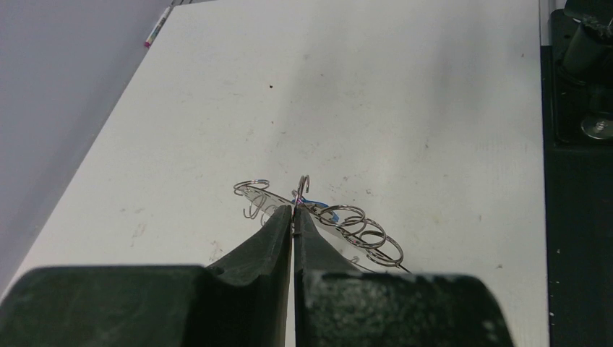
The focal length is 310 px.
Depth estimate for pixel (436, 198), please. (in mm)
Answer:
344 mm.
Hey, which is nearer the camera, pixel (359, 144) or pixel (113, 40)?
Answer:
Pixel (359, 144).
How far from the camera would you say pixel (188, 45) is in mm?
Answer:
631 mm.
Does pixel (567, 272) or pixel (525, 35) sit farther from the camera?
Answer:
Pixel (525, 35).
